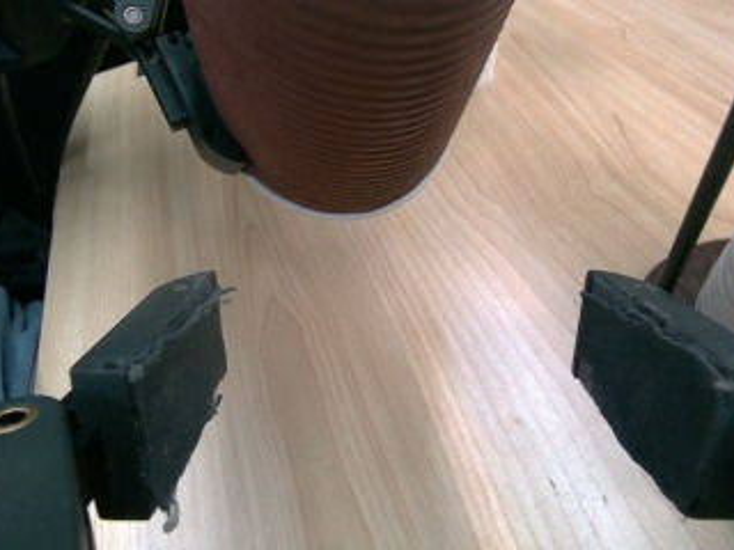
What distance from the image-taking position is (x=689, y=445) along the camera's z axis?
69 mm

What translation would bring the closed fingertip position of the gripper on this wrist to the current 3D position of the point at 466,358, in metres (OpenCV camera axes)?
(0.036, 0.030, 0.105)

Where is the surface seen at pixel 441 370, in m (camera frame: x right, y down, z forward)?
(0.032, 0.041, 0.216)

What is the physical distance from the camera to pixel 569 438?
190 millimetres

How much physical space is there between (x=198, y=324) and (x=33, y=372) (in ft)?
0.757

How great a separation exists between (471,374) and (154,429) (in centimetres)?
16.3

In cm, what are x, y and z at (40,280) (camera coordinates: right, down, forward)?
(-22.1, 0.4, 33.1)

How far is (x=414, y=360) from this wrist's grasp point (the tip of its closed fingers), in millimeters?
113

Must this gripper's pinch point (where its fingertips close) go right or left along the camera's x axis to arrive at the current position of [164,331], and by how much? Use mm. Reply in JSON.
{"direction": "left", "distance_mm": 37}

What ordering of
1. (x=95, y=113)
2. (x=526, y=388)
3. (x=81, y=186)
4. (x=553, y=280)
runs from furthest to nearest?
(x=95, y=113) → (x=81, y=186) → (x=553, y=280) → (x=526, y=388)

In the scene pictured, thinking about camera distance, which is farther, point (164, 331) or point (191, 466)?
point (191, 466)

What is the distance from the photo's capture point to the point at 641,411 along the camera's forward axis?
0.261 ft

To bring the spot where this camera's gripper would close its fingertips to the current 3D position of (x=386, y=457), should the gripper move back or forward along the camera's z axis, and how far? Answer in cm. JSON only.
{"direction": "forward", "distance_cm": 8.4}

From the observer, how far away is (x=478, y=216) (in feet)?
0.873

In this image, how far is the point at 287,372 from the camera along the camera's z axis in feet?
0.744

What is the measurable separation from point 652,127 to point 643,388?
261mm

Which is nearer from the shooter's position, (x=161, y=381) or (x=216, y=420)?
(x=161, y=381)

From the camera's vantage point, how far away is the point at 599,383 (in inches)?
3.58

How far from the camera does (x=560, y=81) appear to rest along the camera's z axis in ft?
1.070

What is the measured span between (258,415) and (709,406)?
18.2 cm

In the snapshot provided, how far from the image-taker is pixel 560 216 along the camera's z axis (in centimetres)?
25.7

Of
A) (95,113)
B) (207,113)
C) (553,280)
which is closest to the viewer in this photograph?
(207,113)

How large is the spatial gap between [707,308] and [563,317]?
54 millimetres

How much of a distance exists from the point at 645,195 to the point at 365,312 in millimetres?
156

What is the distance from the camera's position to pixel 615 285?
0.290 ft

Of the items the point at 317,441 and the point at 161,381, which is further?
the point at 317,441

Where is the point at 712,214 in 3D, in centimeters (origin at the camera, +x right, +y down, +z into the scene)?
(16.7, -2.9, 24.3)
